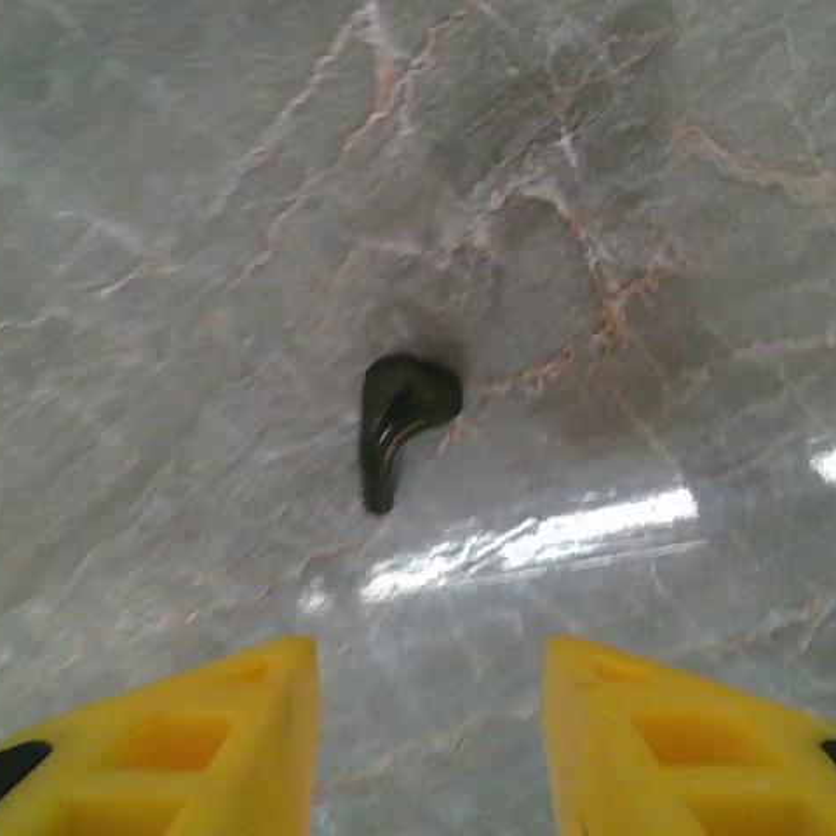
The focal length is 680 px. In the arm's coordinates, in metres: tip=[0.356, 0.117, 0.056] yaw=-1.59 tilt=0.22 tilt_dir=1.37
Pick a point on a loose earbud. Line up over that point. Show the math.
Loose earbud: at (401, 418)
Going straight down, the gripper lands at: (473, 525)
Error right in the picture: about -0.011 m
Error up in the picture: about 0.025 m
Picture right, in the arm's axes = (cos(yaw), sin(yaw)) = (cos(-1.59), sin(-1.59)) = (-0.019, -1.000)
Picture up, in the arm's axes = (-sin(yaw), cos(yaw)) = (1.000, -0.019)
Move = error right * picture right + error up * picture up = -0.011 * (-0.019, -1.000) + 0.025 * (1.000, -0.019) = (0.025, 0.011) m
New position = tip + move = (0.356, 0.117) + (0.025, 0.011) = (0.381, 0.128) m
Length of the move = sqrt(0.025^2 + 0.011^2) = 0.027 m
Lined up already (within 0.02 m)? 0.027 >= 0.02, so no
